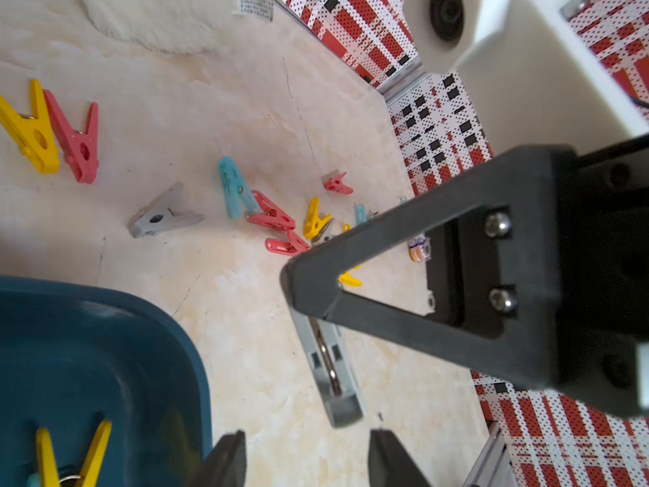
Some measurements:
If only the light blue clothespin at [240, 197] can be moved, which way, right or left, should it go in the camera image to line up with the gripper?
right

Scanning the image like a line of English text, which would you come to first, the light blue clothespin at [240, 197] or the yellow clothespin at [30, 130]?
the yellow clothespin

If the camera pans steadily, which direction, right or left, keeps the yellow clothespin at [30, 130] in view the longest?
left

